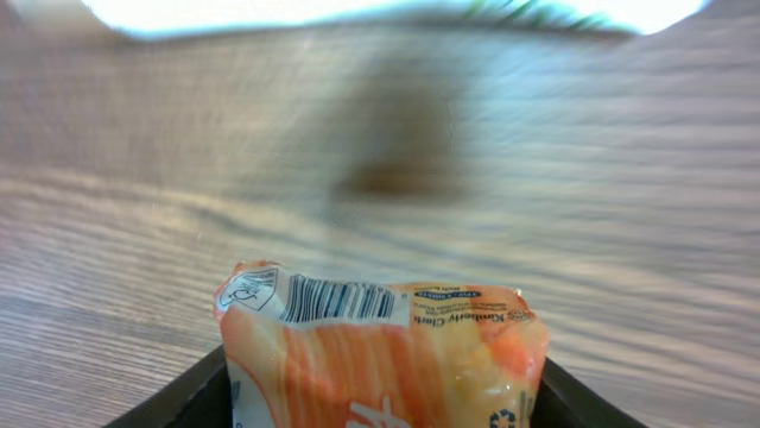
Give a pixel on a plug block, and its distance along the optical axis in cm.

not in the image

Point to a black barcode, then give the depth in cm.

(341, 301), 6.9cm

